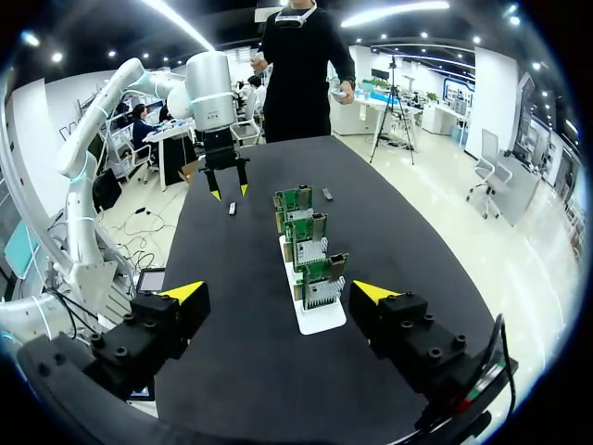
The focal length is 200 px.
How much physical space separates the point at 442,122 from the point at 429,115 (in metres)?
0.421

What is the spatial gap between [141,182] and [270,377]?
3.385m

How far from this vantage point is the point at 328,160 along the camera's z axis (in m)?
0.705

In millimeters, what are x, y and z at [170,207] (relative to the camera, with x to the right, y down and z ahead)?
(-1284, -108, 1930)

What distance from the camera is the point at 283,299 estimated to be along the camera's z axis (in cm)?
33.4

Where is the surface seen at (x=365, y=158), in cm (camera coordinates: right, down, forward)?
(106.2, -77.1, 238.3)

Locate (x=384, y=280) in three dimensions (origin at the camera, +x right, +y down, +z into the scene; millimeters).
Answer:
(190, 123, 331)

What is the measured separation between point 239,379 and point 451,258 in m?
0.498

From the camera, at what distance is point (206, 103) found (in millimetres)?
331

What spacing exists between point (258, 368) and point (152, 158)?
3248mm

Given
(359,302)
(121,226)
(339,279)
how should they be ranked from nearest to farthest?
(359,302) < (339,279) < (121,226)

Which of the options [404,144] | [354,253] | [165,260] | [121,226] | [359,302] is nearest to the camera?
[359,302]

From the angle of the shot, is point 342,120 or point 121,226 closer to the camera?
point 121,226

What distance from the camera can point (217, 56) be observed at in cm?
29.3

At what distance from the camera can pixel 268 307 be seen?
324 mm

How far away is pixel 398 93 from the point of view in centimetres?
230.3

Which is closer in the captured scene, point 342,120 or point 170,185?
point 170,185

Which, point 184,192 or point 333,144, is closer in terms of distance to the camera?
point 333,144

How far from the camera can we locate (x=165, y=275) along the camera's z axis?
0.387 meters

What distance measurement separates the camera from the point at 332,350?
0.251 metres

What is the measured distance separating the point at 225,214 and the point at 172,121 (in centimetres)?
230.8

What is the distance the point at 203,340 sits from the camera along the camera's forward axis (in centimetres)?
27.7

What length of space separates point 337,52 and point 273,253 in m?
1.012
